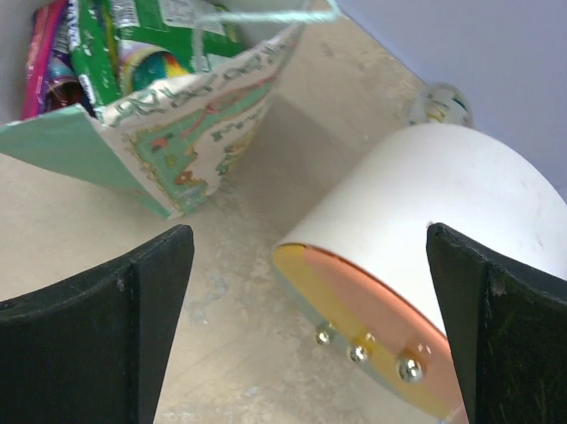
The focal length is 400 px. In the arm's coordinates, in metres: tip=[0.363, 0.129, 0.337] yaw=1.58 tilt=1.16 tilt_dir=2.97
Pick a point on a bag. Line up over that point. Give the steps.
Bag: at (163, 144)
Spot straight below the gripper: (205, 264)
Offset right in the picture ≈ -0.054 m
Offset up in the picture ≈ 0.073 m
Picture right, in the arm's axes = (cos(yaw), sin(yaw)) = (cos(1.58), sin(1.58)) = (-0.009, 1.000)
Picture up, in the arm's axes = (-sin(yaw), cos(yaw)) = (-1.000, -0.009)
Move = offset right × picture right + offset up × picture up = -0.054 × (-0.009, 1.000) + 0.073 × (-1.000, -0.009) = (-0.073, -0.055) m
New position = tip + move = (0.363, 0.129) + (-0.073, -0.055) = (0.290, 0.074) m
Length of the move = √((-0.073)² + (-0.055)²) = 0.091 m
Already lined up (within 0.02 m)? 0.091 ≥ 0.02, so no
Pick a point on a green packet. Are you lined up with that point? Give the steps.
Green packet: at (90, 59)
Spot straight below the gripper: (205, 264)
Offset right in the picture ≈ -0.105 m
Offset up in the picture ≈ 0.127 m
Picture right, in the arm's axes = (cos(yaw), sin(yaw)) = (cos(1.58), sin(1.58)) = (-0.009, 1.000)
Picture up, in the arm's axes = (-sin(yaw), cos(yaw)) = (-1.000, -0.009)
Move = offset right × picture right + offset up × picture up = -0.105 × (-0.009, 1.000) + 0.127 × (-1.000, -0.009) = (-0.126, -0.106) m
New position = tip + move = (0.363, 0.129) + (-0.126, -0.106) = (0.237, 0.023) m
Length of the move = √((-0.126)² + (-0.106)²) = 0.165 m
Lined up (within 0.02 m)? 0.165 ≥ 0.02, so no
